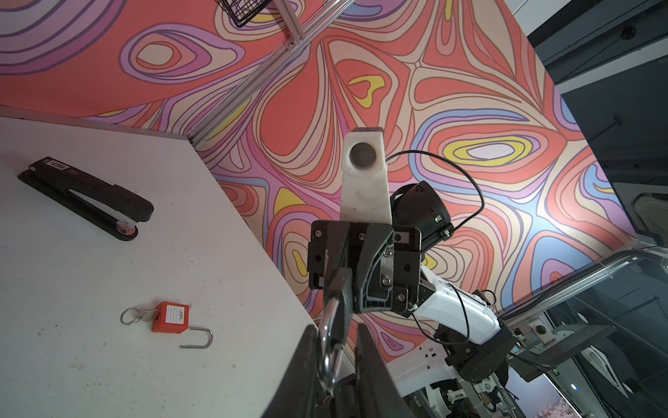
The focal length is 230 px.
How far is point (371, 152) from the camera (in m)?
0.192
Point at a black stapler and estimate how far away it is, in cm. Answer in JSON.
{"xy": [105, 203], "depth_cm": 36.9}
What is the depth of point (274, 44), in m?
0.672
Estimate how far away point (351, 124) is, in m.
0.720
